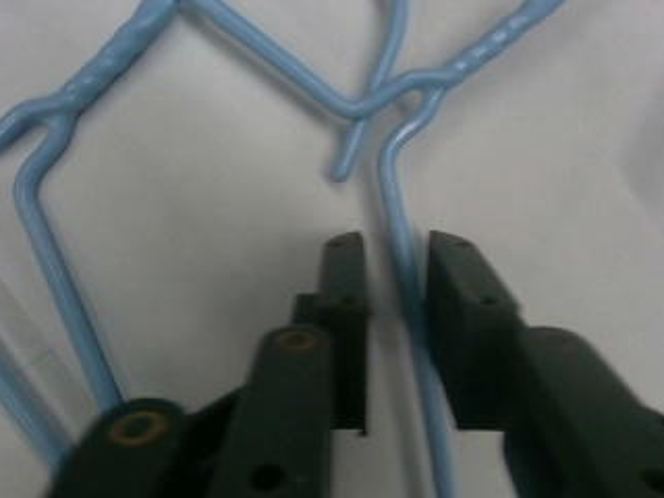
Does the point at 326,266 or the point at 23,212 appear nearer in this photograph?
the point at 326,266

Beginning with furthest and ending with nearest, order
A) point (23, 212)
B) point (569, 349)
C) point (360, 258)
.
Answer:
point (23, 212), point (360, 258), point (569, 349)

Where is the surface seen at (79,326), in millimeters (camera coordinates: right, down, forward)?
(-59, 18, 108)

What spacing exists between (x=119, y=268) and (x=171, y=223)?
0.016 m

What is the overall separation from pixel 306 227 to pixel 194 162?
30 millimetres

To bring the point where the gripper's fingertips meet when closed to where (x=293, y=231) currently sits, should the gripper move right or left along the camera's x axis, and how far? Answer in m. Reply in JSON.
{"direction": "left", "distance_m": 0.024}

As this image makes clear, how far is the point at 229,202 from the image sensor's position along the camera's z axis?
10.9cm

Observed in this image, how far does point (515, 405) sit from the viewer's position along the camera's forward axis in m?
0.065

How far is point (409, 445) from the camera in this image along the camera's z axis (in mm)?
114

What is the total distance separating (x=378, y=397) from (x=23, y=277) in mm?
89

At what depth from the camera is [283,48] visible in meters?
0.108

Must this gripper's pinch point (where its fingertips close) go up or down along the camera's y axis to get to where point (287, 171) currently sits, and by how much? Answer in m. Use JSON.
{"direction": "up", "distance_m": 0.025}

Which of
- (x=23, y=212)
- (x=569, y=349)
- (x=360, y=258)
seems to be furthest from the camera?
(x=23, y=212)

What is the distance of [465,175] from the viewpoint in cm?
11.1

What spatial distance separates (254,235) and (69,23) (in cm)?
6.4

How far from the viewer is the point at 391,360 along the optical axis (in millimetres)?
112

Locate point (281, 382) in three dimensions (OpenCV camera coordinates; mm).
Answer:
(-7, 18, 61)

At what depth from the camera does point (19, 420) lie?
109 mm

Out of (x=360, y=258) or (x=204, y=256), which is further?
(x=204, y=256)

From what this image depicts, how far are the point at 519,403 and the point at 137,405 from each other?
0.053 meters

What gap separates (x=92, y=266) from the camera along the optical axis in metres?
0.108

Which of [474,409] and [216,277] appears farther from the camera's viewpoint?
[216,277]

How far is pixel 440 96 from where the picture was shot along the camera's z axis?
0.352 ft

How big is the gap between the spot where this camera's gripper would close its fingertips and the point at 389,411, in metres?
0.035

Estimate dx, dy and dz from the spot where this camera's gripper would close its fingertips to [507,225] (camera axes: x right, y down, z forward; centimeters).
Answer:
(3.0, -1.2, 0.0)

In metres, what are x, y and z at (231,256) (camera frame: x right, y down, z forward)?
(-0.024, 0.002, 0.110)
